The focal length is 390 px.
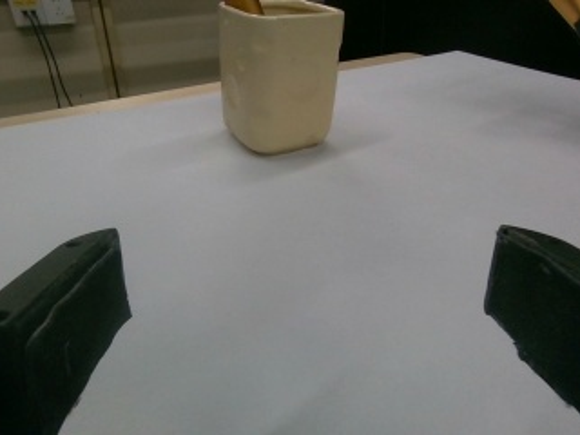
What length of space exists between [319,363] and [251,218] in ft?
0.37

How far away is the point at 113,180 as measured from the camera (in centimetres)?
29.1

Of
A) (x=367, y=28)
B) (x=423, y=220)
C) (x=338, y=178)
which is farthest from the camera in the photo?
(x=367, y=28)

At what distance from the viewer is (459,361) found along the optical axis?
0.594 feet

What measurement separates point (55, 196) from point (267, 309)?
18.1 centimetres

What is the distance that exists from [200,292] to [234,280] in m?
0.02

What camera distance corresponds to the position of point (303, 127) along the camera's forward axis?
0.33m

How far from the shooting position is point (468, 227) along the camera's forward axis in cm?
26.6

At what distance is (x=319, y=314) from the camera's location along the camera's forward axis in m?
0.20

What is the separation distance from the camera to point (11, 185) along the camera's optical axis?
277 millimetres

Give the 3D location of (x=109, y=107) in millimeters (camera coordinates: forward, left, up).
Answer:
(464, 219, 133)

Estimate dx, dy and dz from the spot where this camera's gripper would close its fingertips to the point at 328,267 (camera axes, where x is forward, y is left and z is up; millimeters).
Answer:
(113, -19, -21)

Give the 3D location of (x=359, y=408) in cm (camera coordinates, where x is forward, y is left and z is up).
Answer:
(15.9, -2.8, -7.7)

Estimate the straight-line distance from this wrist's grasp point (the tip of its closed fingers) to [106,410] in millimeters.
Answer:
109

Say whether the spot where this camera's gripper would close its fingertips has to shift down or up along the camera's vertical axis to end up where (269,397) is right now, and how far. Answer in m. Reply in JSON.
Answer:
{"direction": "down", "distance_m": 0.066}

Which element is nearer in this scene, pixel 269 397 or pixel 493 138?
pixel 269 397

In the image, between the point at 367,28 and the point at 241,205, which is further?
the point at 367,28

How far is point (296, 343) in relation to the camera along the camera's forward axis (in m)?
0.18

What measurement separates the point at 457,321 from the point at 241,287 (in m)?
0.11

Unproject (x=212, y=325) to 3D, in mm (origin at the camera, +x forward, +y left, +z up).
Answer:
(187, 37, -52)

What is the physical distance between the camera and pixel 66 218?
0.25 m

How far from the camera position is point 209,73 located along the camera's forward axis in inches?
63.72

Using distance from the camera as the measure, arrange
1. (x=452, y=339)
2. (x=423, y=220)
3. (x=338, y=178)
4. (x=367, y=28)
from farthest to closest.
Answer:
(x=367, y=28), (x=338, y=178), (x=423, y=220), (x=452, y=339)

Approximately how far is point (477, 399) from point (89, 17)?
1.49 m

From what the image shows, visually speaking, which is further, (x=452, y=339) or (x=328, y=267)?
(x=328, y=267)

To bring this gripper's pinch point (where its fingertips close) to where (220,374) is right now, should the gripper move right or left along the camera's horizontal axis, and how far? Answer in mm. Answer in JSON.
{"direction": "left", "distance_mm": 33}

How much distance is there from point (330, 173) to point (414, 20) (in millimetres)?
1277
